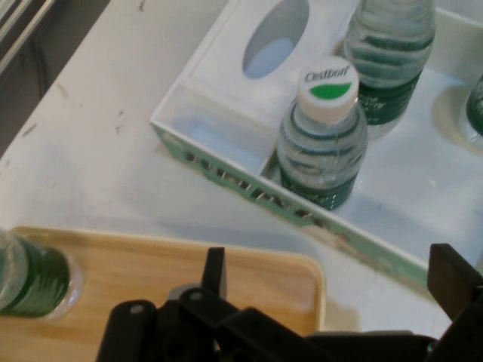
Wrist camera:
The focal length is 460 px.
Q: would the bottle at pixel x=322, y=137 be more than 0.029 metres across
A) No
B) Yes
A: B
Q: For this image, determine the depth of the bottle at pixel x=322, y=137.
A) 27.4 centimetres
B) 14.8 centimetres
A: A
